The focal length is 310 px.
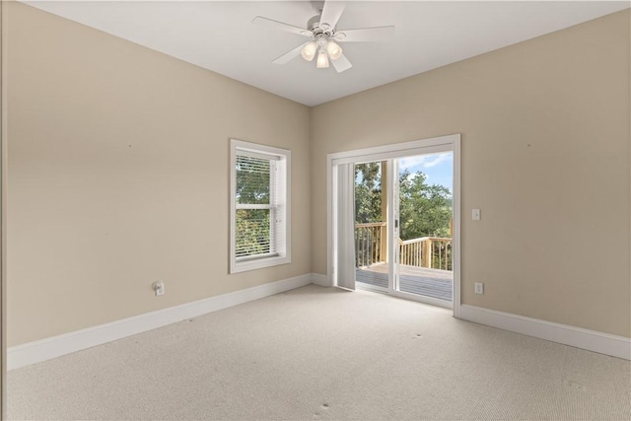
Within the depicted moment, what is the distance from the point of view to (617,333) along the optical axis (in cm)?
253

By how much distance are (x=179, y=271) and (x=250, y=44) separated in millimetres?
2455

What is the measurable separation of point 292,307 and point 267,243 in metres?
1.07

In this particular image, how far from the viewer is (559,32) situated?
278 centimetres

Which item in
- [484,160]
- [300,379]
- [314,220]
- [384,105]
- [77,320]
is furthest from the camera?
[314,220]

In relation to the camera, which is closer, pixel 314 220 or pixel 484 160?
pixel 484 160

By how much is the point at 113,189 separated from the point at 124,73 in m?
1.11

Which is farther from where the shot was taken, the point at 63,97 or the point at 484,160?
the point at 484,160

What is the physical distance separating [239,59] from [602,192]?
11.9ft

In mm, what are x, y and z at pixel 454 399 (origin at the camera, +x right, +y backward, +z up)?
(885, -1977, -1210)

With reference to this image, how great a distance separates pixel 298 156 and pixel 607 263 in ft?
12.0

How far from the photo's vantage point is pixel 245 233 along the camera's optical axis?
4145 millimetres

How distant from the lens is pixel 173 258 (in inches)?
130

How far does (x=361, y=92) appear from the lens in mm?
4266

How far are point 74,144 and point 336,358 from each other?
9.30 ft

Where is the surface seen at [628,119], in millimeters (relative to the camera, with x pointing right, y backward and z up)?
(2505, -2475, 726)

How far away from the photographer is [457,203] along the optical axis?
3.41 metres

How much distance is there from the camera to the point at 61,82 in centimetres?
256

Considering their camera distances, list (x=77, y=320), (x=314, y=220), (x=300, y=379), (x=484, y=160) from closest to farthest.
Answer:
(x=300, y=379)
(x=77, y=320)
(x=484, y=160)
(x=314, y=220)

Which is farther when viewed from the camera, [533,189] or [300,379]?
[533,189]

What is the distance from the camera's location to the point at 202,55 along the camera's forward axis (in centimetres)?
325

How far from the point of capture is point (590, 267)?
265 centimetres

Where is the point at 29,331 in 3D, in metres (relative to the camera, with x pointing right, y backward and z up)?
(-2.24, -2.42, -0.95)
